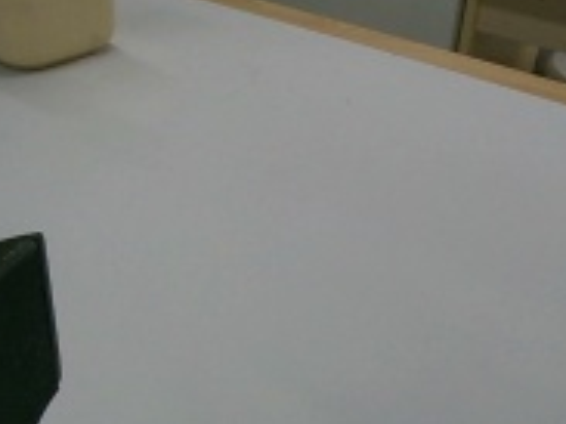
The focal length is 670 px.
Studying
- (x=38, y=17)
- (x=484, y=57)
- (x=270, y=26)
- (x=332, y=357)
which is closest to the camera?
(x=332, y=357)

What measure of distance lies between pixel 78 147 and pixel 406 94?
197mm

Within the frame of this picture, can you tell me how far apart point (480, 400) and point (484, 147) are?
0.601 feet

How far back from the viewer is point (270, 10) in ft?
1.99

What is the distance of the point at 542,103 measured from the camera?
41.1cm

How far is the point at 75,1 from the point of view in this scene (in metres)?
0.41

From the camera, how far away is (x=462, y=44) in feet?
5.03

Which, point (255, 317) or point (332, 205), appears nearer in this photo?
point (255, 317)

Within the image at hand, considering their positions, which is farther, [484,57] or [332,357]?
[484,57]

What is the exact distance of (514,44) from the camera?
5.832ft

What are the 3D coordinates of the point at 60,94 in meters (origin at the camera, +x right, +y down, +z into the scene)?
(-0.126, -0.067, 0.388)

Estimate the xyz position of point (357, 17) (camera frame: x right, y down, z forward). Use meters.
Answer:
(0.185, -0.481, 1.656)

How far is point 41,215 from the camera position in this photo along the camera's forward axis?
0.28 meters

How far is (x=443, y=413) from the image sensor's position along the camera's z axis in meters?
0.20

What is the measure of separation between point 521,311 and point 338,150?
13.6 cm

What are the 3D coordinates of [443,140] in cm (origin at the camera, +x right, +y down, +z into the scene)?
(8.7, -3.8, 35.9)

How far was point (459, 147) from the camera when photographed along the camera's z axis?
0.35 meters

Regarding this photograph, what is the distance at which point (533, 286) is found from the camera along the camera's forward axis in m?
0.26

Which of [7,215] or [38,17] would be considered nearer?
[7,215]

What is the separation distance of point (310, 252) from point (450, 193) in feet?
0.28

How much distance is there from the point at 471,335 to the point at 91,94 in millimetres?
261

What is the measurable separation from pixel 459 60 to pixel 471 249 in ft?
0.95

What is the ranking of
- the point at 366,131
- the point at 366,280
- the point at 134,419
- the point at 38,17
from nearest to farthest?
the point at 134,419 → the point at 366,280 → the point at 366,131 → the point at 38,17
